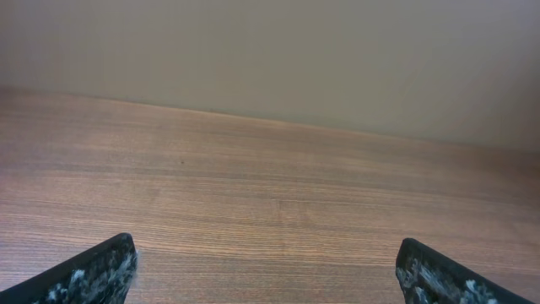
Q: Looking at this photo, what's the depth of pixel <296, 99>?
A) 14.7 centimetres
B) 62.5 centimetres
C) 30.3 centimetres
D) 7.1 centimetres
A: B
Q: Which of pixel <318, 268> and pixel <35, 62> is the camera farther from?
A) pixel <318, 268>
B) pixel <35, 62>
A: B
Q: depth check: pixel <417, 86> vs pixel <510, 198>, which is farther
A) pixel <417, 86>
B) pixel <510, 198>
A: A
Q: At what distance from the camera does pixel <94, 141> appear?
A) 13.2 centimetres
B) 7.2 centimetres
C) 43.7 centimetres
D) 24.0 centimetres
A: C
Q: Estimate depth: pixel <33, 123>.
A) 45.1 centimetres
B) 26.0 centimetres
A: A
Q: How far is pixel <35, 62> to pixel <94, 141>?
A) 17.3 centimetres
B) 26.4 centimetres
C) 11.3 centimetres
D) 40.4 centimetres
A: B
